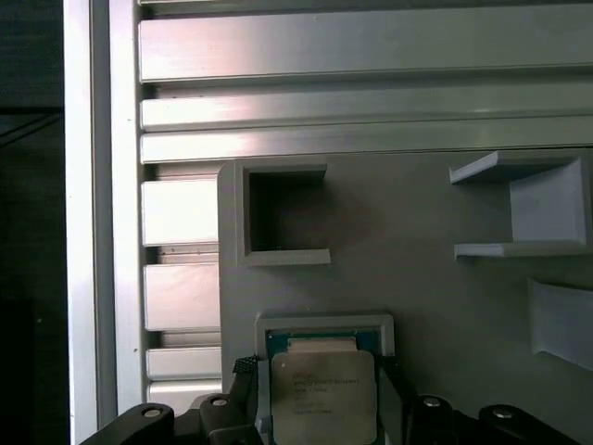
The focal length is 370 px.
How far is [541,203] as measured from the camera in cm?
14.7

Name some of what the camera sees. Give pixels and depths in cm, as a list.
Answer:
- cpu (323, 394): 14.9 cm

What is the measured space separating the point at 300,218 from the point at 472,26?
12.7 centimetres

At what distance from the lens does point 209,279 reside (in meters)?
0.17

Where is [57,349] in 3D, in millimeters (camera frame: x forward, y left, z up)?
(989, 644, -336)

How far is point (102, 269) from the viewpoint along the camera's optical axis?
0.575ft

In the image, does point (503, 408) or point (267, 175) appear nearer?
point (503, 408)

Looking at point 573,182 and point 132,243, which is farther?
point 132,243

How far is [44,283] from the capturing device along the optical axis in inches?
39.43

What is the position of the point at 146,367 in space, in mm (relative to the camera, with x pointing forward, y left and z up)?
(173, 70, -67)

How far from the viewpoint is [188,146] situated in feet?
0.58

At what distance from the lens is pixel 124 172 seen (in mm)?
176

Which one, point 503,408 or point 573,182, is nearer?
point 503,408

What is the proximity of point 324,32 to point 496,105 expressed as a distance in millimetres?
91

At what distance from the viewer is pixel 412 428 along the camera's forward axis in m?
0.10

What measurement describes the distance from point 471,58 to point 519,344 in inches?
5.40

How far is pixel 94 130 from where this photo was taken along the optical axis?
177 millimetres

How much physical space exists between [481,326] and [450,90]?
0.371ft
